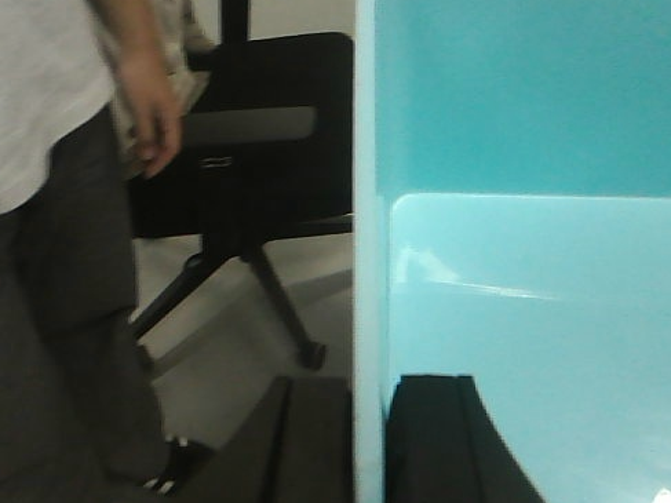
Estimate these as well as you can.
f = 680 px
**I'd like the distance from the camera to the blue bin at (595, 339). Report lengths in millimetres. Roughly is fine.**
227 mm

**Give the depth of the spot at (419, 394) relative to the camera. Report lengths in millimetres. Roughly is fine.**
101 mm

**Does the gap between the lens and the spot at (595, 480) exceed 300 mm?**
no

